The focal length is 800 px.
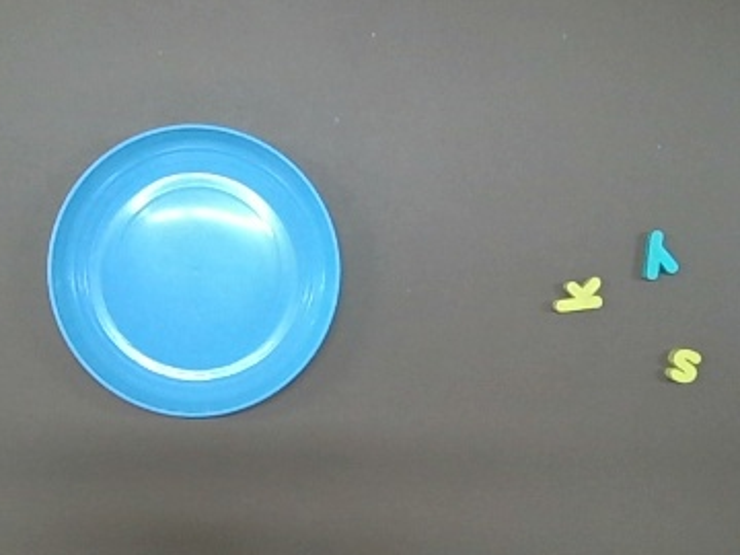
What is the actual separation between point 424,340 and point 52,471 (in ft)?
0.923

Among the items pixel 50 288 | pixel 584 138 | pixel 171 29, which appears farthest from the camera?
pixel 584 138

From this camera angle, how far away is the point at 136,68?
54.5 cm

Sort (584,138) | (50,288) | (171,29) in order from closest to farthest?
1. (50,288)
2. (171,29)
3. (584,138)

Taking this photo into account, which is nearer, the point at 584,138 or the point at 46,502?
the point at 46,502

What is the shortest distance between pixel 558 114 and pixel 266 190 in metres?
0.215

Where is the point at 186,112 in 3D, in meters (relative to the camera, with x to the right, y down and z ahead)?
(-0.130, -0.116, 0.551)

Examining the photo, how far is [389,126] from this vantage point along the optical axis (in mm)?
571

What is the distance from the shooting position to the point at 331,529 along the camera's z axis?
568mm

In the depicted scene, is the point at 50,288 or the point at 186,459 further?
the point at 186,459

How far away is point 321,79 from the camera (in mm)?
564

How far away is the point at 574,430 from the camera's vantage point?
593mm

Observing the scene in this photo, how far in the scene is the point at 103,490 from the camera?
0.545 meters

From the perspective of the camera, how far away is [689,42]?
0.602 meters

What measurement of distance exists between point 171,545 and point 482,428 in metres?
0.238

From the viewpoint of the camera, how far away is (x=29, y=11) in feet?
1.754

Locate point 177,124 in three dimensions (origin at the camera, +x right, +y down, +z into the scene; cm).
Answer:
(-13.6, -10.8, 55.1)

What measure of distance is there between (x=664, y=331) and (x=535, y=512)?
0.526 ft

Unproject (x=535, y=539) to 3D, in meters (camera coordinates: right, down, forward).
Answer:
(0.118, 0.190, 0.590)

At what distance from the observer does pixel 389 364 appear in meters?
0.573

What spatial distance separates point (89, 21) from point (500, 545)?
474 millimetres

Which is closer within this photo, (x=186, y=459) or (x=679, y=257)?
(x=186, y=459)

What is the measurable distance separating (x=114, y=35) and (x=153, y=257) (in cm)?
15.8
